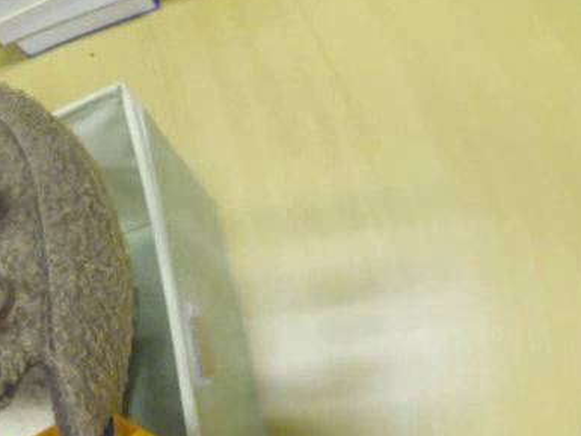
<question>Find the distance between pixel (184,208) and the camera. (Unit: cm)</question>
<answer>25.8 centimetres</answer>
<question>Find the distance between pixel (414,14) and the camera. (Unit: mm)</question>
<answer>434 millimetres</answer>
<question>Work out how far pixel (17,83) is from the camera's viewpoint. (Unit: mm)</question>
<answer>466 millimetres</answer>
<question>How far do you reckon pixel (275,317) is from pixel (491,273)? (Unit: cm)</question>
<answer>16.5 centimetres</answer>
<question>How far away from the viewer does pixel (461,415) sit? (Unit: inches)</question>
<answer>12.1 inches</answer>
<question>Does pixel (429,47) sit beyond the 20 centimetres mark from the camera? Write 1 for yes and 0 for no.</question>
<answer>1</answer>
